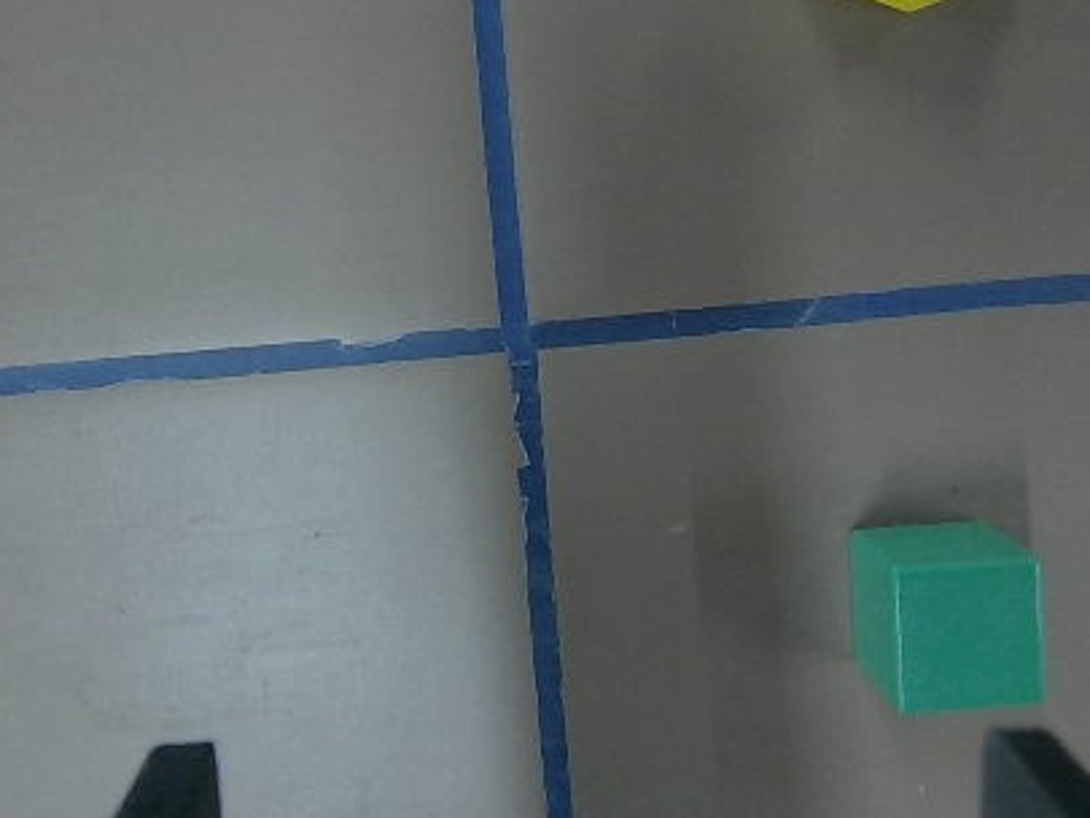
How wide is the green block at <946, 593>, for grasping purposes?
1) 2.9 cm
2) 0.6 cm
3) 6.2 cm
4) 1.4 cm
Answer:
3
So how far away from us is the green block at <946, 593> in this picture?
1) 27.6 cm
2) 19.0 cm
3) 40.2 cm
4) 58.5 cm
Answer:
3
